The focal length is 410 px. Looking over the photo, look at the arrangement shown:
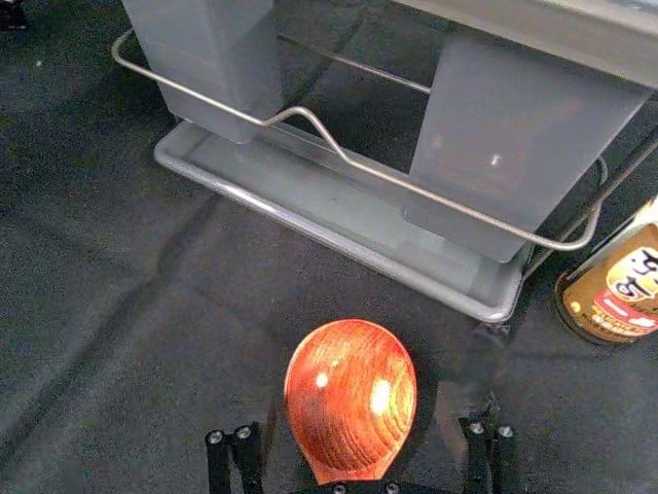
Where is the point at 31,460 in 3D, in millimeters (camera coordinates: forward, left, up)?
(201, 149, -107)

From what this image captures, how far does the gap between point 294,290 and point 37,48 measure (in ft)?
0.998

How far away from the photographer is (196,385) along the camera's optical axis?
8.59 inches

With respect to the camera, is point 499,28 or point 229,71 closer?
point 499,28

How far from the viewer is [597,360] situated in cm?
22.3

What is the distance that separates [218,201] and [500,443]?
0.206 meters

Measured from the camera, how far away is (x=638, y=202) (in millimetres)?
270

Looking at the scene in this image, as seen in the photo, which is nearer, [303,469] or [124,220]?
[303,469]

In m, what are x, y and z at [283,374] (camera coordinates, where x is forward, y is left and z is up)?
(0.220, 0.024, -0.069)

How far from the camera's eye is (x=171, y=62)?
0.200 metres

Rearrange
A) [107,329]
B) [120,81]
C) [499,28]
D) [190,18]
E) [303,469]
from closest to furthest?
1. [499,28]
2. [190,18]
3. [303,469]
4. [107,329]
5. [120,81]

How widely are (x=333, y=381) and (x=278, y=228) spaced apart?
4.13 inches

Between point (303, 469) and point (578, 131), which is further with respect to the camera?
point (303, 469)

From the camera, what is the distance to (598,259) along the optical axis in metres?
0.197

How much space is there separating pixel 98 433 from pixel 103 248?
0.106m

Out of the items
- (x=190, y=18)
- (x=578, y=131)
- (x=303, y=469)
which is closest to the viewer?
(x=578, y=131)

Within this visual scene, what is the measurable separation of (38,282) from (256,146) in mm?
155

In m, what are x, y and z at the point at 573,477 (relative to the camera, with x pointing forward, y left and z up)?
(0.204, -0.125, -0.117)

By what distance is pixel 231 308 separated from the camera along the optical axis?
0.766 ft

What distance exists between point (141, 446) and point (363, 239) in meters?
0.163

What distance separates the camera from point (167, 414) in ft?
0.699

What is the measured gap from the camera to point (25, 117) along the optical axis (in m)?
0.294

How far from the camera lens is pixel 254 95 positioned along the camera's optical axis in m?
0.209
